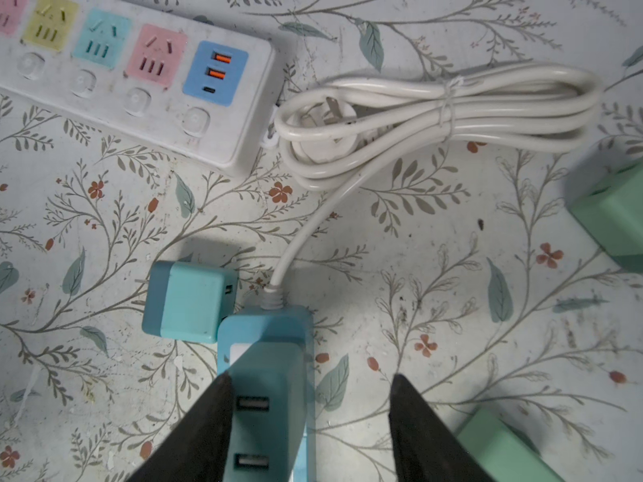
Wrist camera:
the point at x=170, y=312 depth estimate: 0.153 metres
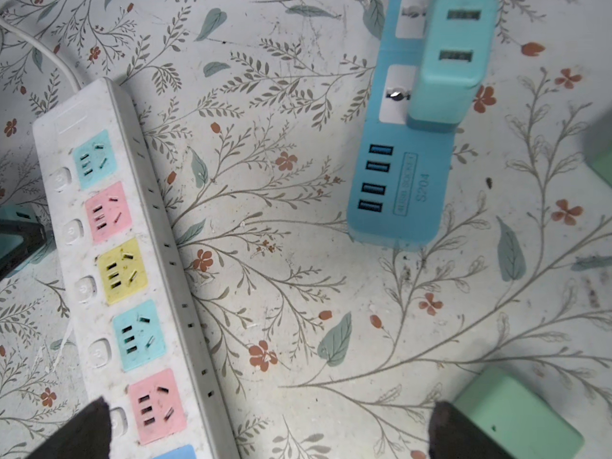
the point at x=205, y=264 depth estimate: 0.228 metres
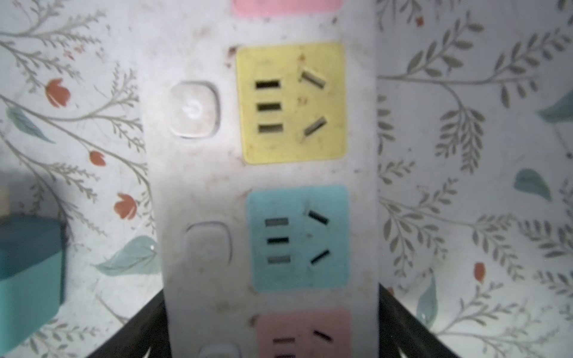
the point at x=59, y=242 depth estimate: 0.094 metres
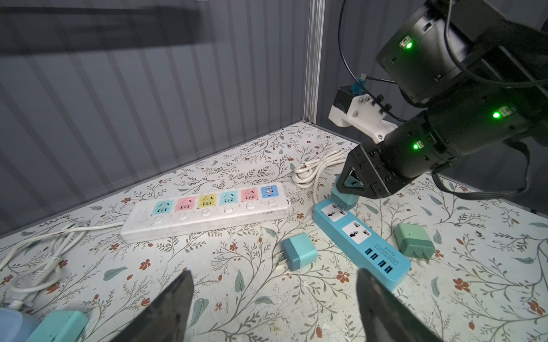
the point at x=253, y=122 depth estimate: 0.680 metres
